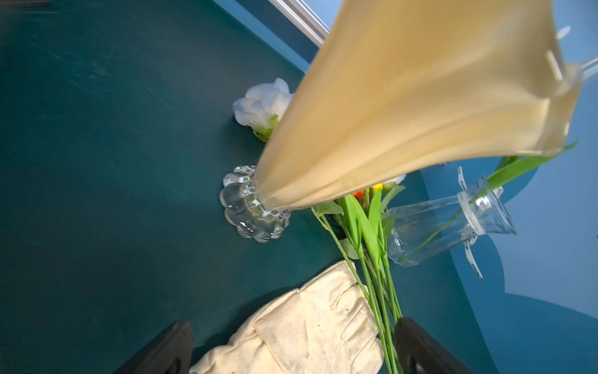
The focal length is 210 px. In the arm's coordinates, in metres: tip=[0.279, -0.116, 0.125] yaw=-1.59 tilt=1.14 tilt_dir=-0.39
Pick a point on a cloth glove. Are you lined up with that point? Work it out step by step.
Cloth glove: at (307, 330)
Where the gripper would land if lowered straight down: (211, 326)
Gap right in the picture ≈ 0.099 m
Gap up in the picture ≈ -0.003 m
Picture right, in the arm's axes = (cos(yaw), sin(yaw)) = (cos(-1.59), sin(-1.59)) = (-0.019, -1.000)
Picture up, in the arm's axes = (-sin(yaw), cos(yaw)) = (1.000, -0.019)
Move = gap right * picture right + gap up * picture up = 0.099 * (-0.019, -1.000) + (-0.003) * (1.000, -0.019) = (-0.005, -0.099) m
Goal = tip + move = (0.279, -0.116) + (-0.005, -0.099) = (0.274, -0.215) m
Length of the move = sqrt((-0.005)^2 + (-0.099)^2) = 0.099 m
Lined up (within 0.02 m)? 0.099 >= 0.02, so no
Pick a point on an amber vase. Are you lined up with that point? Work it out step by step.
Amber vase: at (420, 107)
Where the gripper would land if lowered straight down: (211, 326)
Gap right in the picture ≈ 0.016 m
Gap up in the picture ≈ 0.074 m
Picture right, in the arm's axes = (cos(yaw), sin(yaw)) = (cos(-1.59), sin(-1.59)) = (-0.019, -1.000)
Picture up, in the arm's axes = (-sin(yaw), cos(yaw)) = (1.000, -0.019)
Move = gap right * picture right + gap up * picture up = 0.016 * (-0.019, -1.000) + 0.074 * (1.000, -0.019) = (0.074, -0.017) m
Goal = tip + move = (0.279, -0.116) + (0.074, -0.017) = (0.353, -0.133) m
Length of the move = sqrt(0.074^2 + (-0.017)^2) = 0.076 m
Lined up (within 0.02 m)? 0.076 >= 0.02, so no
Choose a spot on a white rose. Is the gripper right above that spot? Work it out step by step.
White rose: at (261, 104)
Where the gripper would land if lowered straight down: (211, 326)
Gap right in the picture ≈ -0.003 m
Gap up in the picture ≈ 0.203 m
Picture right, in the arm's axes = (cos(yaw), sin(yaw)) = (cos(-1.59), sin(-1.59)) = (-0.019, -1.000)
Picture up, in the arm's axes = (-sin(yaw), cos(yaw)) = (1.000, -0.019)
Move = gap right * picture right + gap up * picture up = -0.003 * (-0.019, -1.000) + 0.203 * (1.000, -0.019) = (0.203, -0.001) m
Goal = tip + move = (0.279, -0.116) + (0.203, -0.001) = (0.482, -0.117) m
Length of the move = sqrt(0.203^2 + (-0.001)^2) = 0.203 m
Lined up (within 0.02 m)? 0.203 >= 0.02, so no
